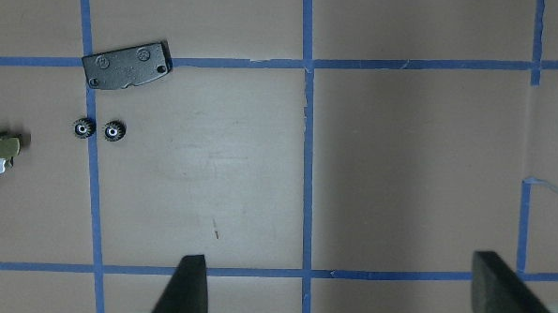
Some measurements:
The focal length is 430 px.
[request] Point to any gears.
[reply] <83, 127>
